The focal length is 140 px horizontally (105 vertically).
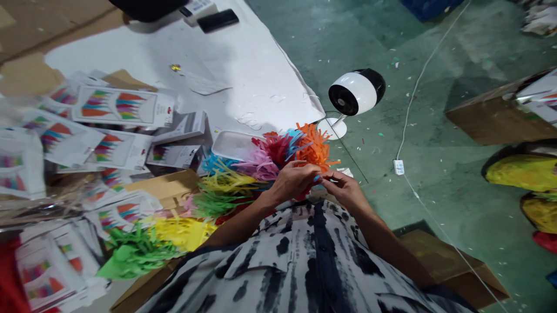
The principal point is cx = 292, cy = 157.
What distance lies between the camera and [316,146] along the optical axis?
0.507 metres

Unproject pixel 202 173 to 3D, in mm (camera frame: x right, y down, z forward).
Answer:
(-329, 77, 501)

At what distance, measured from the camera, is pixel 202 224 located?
1.545 ft

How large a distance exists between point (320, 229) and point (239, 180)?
29.3 cm

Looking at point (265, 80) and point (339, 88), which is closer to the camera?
point (265, 80)

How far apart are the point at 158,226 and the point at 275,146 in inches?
23.05

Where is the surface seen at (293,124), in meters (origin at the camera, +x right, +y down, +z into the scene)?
(0.003, -0.175, 0.543)

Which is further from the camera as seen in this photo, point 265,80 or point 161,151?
point 265,80

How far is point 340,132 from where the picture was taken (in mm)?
1315

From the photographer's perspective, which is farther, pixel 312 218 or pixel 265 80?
pixel 265 80

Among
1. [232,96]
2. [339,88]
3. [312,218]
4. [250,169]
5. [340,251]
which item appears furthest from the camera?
[339,88]

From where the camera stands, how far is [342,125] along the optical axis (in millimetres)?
1293

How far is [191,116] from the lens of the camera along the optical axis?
19.99 inches

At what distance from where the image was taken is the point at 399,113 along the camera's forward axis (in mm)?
1408

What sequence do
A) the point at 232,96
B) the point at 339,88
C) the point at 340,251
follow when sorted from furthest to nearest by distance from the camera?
the point at 339,88
the point at 232,96
the point at 340,251

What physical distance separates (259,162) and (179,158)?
0.931 feet

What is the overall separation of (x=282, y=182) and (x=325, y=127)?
3.832 feet

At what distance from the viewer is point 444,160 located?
1.453 m

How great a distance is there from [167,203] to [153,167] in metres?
0.186

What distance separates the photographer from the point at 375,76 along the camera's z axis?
58.8cm

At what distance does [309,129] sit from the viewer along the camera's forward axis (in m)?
0.535

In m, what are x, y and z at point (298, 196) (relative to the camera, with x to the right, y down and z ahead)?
(0.012, 0.116, 0.307)

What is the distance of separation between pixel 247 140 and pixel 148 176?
0.368 metres
